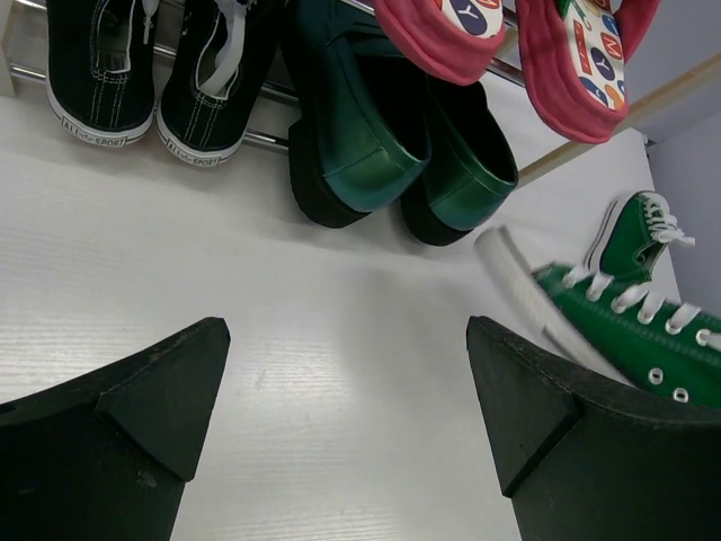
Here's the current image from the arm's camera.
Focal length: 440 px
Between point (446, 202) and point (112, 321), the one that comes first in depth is point (112, 321).
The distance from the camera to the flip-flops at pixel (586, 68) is 286 mm.
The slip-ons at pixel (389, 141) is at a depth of 311 mm.
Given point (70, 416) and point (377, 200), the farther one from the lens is point (377, 200).
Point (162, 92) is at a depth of 321 mm.
